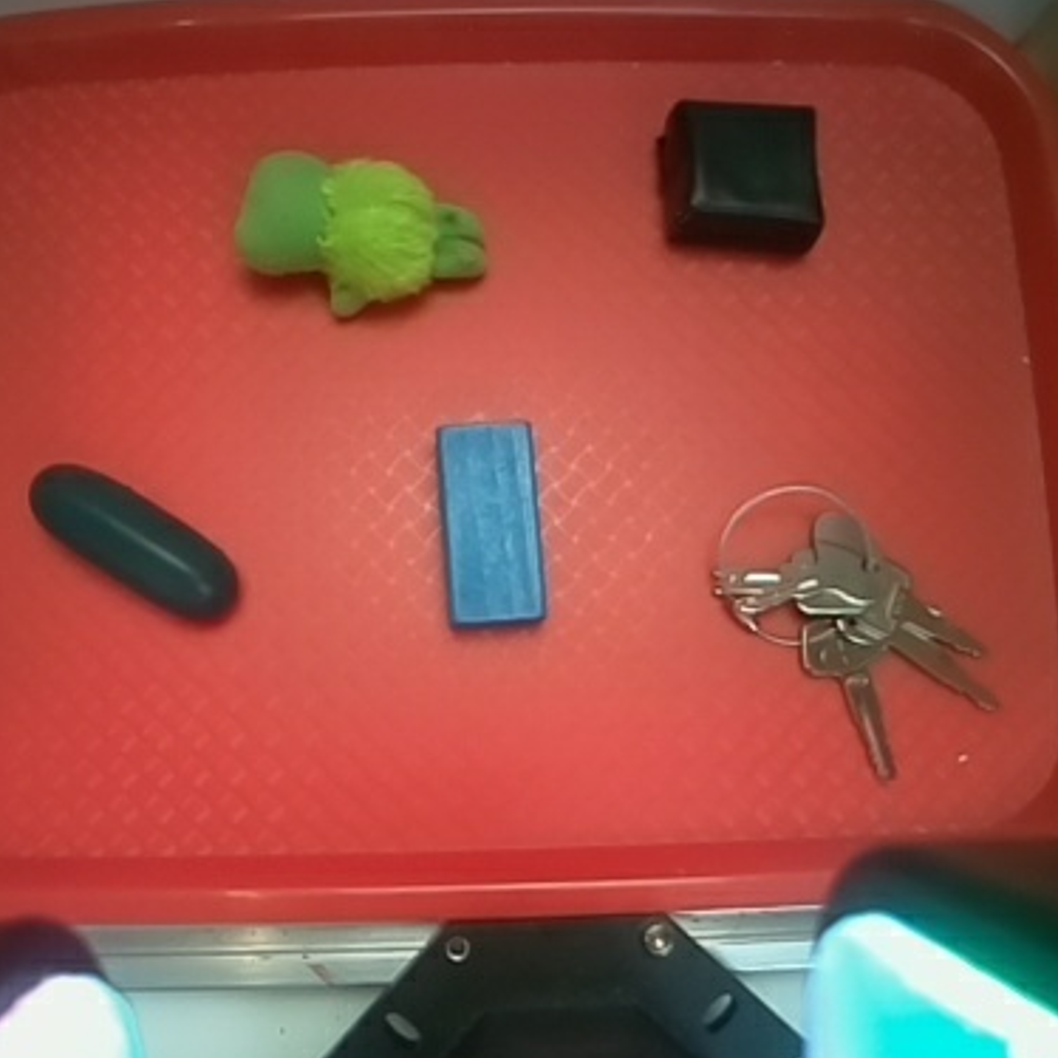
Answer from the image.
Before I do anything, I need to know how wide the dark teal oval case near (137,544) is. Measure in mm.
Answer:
~25 millimetres.
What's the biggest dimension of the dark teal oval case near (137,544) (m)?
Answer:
~0.073 metres.
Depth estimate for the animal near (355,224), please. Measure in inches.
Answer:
~11.0 inches.
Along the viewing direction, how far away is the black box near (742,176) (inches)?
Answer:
~11.3 inches.
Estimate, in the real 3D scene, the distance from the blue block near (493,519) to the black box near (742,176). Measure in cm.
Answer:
~13.4 centimetres.
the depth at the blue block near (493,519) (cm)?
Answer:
~28.7 centimetres.
